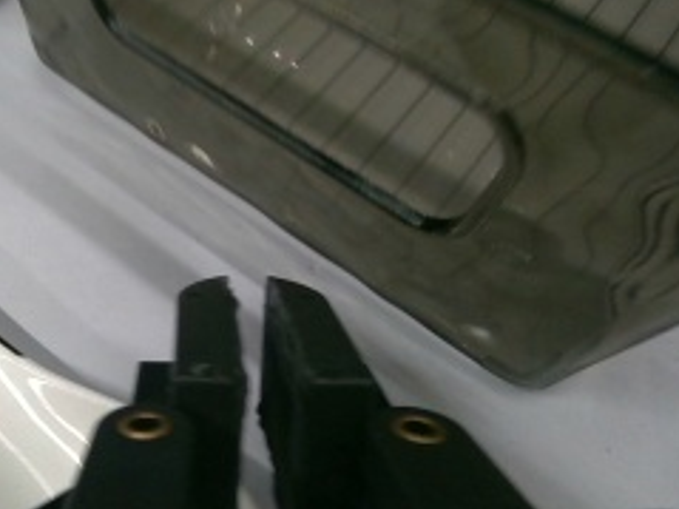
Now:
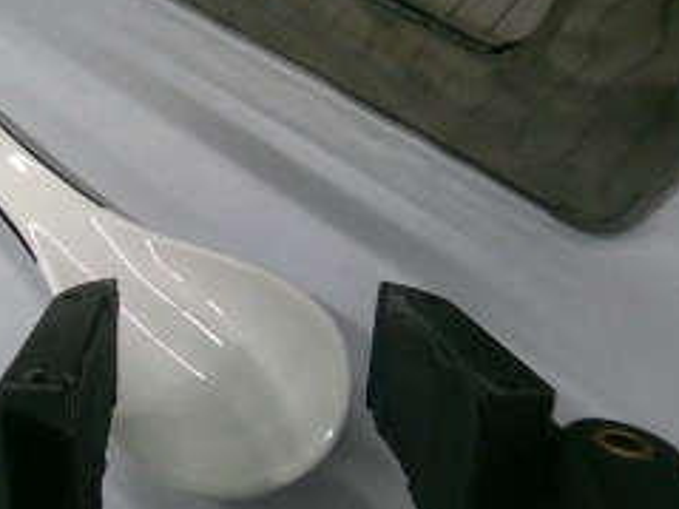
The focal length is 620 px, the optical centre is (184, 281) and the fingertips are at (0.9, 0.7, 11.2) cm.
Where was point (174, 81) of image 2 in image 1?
[104, 199]
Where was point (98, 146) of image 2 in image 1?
[19, 269]
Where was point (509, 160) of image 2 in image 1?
[438, 311]
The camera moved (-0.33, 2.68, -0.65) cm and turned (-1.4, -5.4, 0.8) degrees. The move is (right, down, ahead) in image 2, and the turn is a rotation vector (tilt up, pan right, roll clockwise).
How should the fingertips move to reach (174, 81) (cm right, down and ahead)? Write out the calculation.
In image 1: (104, 199)
Lens distortion: small
Corrected for the turn = (104, 199) rotated by (1.4, 5.4, -0.8) degrees = (161, 185)
Disparity in y = 185 - 81 = 104 px
Pixels from centre = 185 - 281 = -96 px
Depth = (focal length * move down - pixels from centre * move ahead) / disparity = (620 * 2.68 - (-96) * (-0.65)) / 104 = (1661.6 - 62.4) / 104 = 1599.2 / 104 = 15.4 cm
Right of the camera = (x - centre x) * depth / focal length = (174 - 184) * 15.4 / 620 = -0.2 cm
Down from the camera = (y - centre y) * depth / focal length = (81 - 281) * 15.4 / 620 = -5.0 cm
Offset = (right, down, depth) - fingertips = (-0.2, -5.0, 15.4) - (0.9, 0.7, 11.2) = (-1.1, -5.7, 4.2) cm
Between the fingers? no
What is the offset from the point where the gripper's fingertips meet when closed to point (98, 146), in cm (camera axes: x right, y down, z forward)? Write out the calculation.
In image 1: (19, 269)
Lens distortion: small
Corrected for the turn = (19, 269) rotated by (1.4, 5.4, -0.8) degrees = (80, 256)
Disparity in y = 256 - 146 = 110 px
Pixels from centre = 256 - 281 = -25 px
Depth = (focal length * move down - pixels from centre * move ahead) / disparity = (620 * 2.68 - (-25) * (-0.65)) / 110 = (1661.6 - 16.25) / 110 = 1645.35 / 110 = 15.0 cm
Right of the camera = (x - centre x) * depth / focal length = (98 - 184) * 15.0 / 620 = -2.1 cm
Down from the camera = (y - centre y) * depth / focal length = (146 - 281) * 15.0 / 620 = -3.3 cm
Offset = (right, down, depth) - fingertips = (-2.1, -3.3, 15.0) - (0.9, 0.7, 11.2) = (-3.0, -4.0, 3.8) cm
Between the fingers? no
